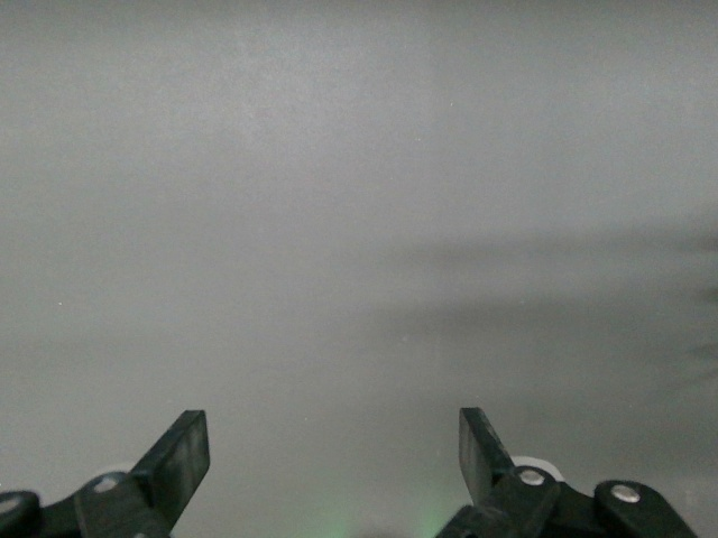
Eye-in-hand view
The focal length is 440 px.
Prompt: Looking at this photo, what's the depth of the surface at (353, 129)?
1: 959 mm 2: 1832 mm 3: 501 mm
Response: 3

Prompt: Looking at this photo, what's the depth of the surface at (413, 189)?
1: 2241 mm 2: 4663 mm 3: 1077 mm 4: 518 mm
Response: 4

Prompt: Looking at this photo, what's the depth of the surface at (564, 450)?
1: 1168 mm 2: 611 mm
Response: 2

